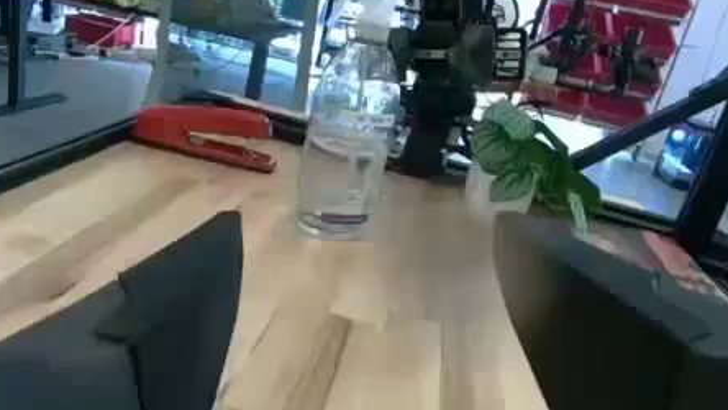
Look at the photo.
What's the approach distance from the fingertips to the bottle @ (356, 109)?
34 centimetres
Tell me if the tool tip is pointed at the bottle @ (356, 109) with no more than 3 centimetres of miss. Answer yes or no.
No
